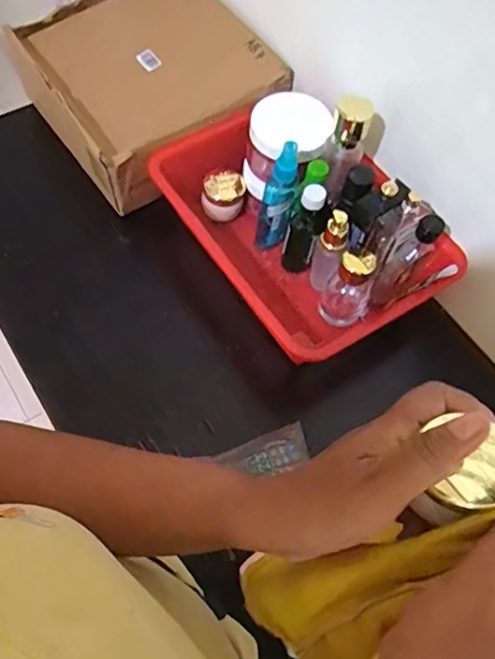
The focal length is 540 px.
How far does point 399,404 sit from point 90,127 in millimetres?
575

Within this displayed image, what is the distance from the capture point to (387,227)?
1.875 feet

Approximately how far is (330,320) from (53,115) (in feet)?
1.394

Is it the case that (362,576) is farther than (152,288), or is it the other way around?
(152,288)

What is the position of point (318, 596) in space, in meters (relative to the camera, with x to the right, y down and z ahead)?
(0.041, 0.155, 0.301)

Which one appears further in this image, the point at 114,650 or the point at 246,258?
the point at 246,258

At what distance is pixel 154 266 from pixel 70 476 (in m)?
0.419

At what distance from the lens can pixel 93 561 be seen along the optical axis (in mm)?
219

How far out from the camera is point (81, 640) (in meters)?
0.180

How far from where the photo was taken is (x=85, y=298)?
68.4cm

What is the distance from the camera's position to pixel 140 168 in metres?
0.634

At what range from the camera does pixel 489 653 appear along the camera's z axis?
22.3cm

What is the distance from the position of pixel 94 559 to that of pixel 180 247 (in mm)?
509

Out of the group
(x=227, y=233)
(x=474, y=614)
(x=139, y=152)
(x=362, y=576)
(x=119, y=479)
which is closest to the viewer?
(x=474, y=614)

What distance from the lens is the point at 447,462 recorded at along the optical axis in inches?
9.55

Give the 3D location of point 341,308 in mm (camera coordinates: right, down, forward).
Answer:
(106, -23, 625)

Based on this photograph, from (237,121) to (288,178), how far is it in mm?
127

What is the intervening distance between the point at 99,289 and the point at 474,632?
57.2 cm

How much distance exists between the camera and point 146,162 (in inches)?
24.75

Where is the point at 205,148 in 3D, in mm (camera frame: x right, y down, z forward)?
(-51, -214, 655)

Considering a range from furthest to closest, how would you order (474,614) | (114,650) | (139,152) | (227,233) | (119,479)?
(227,233) → (139,152) → (119,479) → (474,614) → (114,650)

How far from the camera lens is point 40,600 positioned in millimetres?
181
